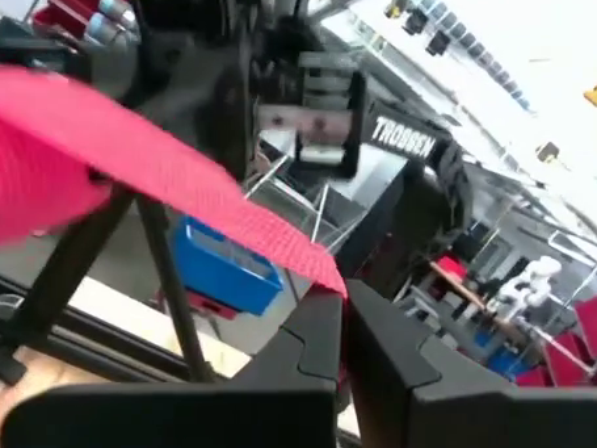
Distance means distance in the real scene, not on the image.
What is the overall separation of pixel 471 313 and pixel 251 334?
80.47 inches

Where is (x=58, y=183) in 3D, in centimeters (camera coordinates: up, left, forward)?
(1.1, 6.4, 11.3)

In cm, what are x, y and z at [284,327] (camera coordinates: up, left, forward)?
(-1.8, 0.3, 7.5)

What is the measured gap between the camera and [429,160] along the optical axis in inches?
17.59

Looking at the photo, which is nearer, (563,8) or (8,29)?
(8,29)

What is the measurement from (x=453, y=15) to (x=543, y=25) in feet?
2.393

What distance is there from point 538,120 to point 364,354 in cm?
492.0

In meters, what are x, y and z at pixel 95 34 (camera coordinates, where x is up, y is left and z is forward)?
(0.885, 0.951, 1.971)

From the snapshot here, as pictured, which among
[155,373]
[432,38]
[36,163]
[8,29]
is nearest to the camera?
[36,163]

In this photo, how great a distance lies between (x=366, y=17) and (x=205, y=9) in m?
4.412

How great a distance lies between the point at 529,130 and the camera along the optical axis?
14.016 feet

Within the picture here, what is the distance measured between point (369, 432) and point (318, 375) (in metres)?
0.027

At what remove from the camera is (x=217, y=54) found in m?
0.183

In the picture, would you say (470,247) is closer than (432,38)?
No

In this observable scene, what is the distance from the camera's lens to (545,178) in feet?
14.651

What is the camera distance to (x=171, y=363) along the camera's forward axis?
0.557 m

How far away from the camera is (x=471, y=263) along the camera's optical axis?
438.7 cm

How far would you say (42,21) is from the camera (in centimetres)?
310.6

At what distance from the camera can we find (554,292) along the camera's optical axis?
10.762ft

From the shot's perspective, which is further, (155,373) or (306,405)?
(155,373)

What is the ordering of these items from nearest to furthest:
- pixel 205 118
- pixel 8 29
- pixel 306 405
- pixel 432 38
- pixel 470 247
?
pixel 306 405, pixel 205 118, pixel 8 29, pixel 432 38, pixel 470 247

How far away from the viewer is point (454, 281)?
389.1 cm

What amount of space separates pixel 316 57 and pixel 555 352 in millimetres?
3216
